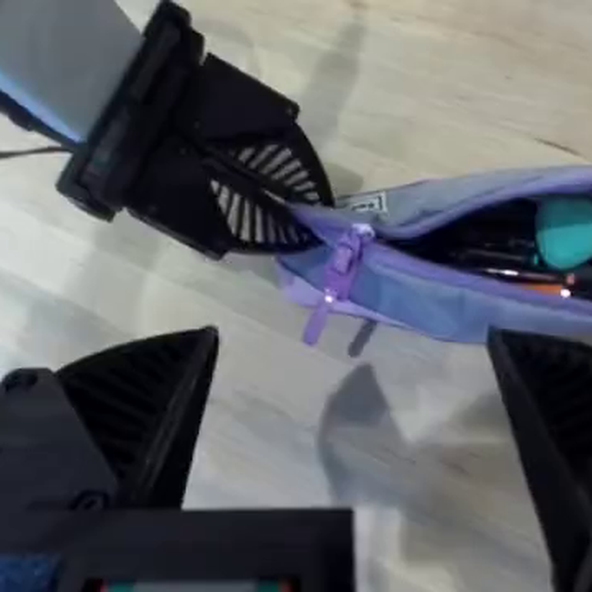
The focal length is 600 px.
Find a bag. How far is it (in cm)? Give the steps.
Location: (379, 277)
Edges: (472, 175), (476, 343)
Size in pixels = √((476 - 472)² + (343 - 175)²) = 168 px
Real size ≈ 8.8 cm
Depth = focal length × real size / size in pixels = 600 × 8.8 / 168 = 31.4 cm
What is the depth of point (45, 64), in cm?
23.0
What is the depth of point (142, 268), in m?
0.435
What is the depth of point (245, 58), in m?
0.447
